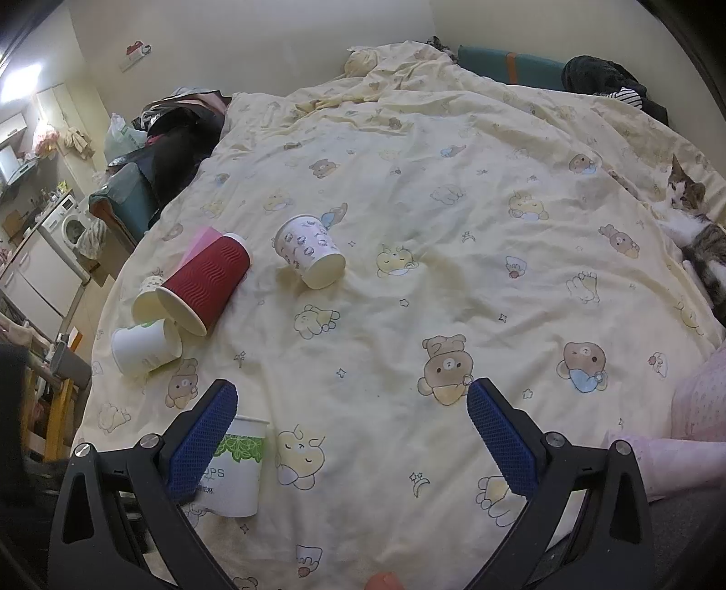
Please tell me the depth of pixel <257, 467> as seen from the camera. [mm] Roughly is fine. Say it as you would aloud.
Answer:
one hundred seventy-four millimetres
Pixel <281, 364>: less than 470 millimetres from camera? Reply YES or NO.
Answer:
YES
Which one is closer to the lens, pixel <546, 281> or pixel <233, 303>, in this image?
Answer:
pixel <546, 281>
